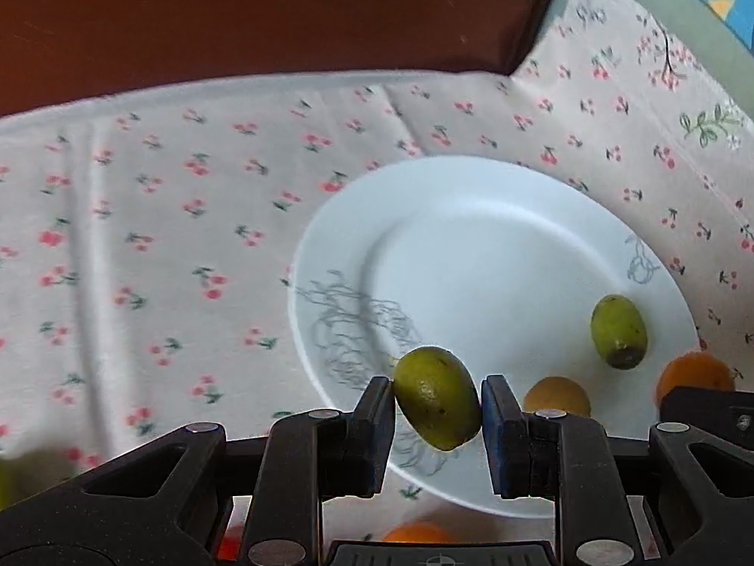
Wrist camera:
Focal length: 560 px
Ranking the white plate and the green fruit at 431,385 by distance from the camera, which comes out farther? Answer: the white plate
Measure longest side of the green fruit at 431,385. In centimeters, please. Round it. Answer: 3cm
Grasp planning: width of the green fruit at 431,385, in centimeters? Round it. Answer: 2cm
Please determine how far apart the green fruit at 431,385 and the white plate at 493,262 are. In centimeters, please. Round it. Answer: 15cm
